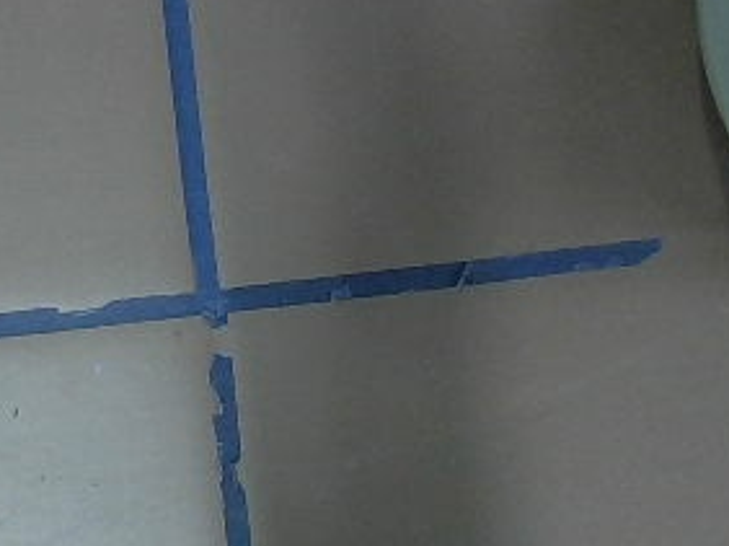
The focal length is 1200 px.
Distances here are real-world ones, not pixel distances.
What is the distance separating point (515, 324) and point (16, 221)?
0.206 metres

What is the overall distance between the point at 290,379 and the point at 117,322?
0.074 metres

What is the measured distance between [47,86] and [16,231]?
0.058 m

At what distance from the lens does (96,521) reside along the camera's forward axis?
477mm

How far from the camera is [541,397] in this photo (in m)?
0.505

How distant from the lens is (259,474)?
0.488m

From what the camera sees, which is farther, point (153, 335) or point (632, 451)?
point (632, 451)

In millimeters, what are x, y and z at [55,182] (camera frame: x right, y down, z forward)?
(-123, -37, 473)

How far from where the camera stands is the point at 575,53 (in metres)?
0.504

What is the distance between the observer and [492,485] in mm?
502

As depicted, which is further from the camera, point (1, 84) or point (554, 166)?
point (554, 166)

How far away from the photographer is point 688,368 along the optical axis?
514 mm

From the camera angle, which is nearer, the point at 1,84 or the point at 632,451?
the point at 1,84

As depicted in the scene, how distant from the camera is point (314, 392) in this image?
49.0cm

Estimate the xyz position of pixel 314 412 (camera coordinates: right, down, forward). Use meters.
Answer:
(-0.020, 0.057, 0.490)

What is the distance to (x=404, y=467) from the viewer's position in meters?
0.497

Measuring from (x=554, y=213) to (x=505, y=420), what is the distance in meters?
0.086

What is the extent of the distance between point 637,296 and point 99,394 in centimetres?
22.2

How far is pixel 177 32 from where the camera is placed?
1.574 feet

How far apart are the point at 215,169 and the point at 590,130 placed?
150 millimetres

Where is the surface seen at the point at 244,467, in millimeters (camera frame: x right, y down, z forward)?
(-49, 79, 486)
